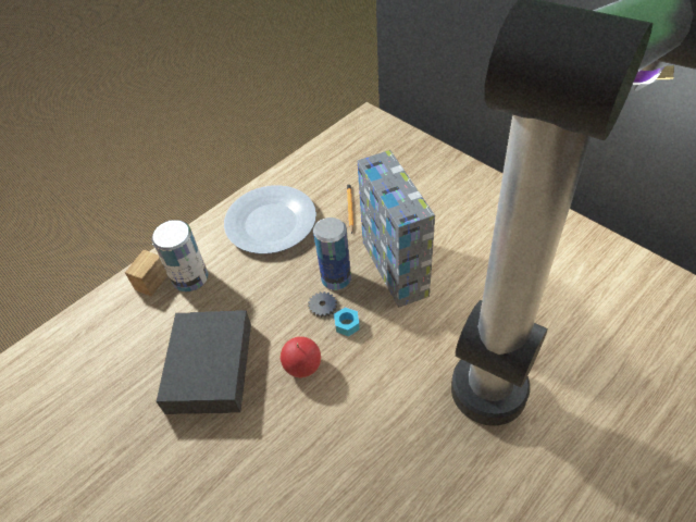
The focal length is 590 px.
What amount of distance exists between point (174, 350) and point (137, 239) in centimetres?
129.2

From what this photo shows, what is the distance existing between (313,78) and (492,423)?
83.12 inches

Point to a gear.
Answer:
[322, 309]

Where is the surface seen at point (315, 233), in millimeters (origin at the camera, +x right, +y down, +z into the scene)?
(-51, -44, 933)

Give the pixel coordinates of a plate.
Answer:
[270, 219]

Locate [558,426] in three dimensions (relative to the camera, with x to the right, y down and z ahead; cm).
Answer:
(29.6, 23.4, 85.1)

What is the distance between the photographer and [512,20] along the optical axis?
42.6cm

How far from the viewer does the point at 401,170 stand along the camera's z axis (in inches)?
36.01

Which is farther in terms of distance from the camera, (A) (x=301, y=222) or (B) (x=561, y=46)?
(A) (x=301, y=222)

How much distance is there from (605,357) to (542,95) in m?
0.61

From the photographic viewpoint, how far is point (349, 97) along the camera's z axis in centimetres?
254.3

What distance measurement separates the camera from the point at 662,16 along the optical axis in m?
0.52

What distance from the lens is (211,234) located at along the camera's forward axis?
1.13 m

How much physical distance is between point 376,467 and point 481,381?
188 millimetres

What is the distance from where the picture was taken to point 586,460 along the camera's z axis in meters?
0.82

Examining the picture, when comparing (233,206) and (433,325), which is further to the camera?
(233,206)

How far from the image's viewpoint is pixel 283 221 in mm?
1132

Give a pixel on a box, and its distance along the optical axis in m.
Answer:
(206, 363), 0.899 m

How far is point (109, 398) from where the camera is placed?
92.0 centimetres
